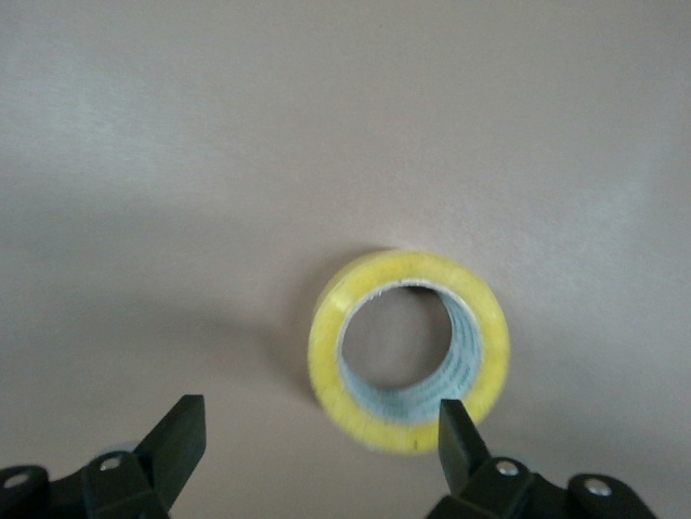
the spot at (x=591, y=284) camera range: 27.3 cm
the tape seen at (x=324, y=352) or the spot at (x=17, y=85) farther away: the spot at (x=17, y=85)
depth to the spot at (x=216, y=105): 25.6 cm
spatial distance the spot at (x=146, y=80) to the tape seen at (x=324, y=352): 19.3 cm
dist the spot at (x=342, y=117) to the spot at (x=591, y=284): 19.5 cm
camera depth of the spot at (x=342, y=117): 26.0 cm
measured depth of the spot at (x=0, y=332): 25.6 cm
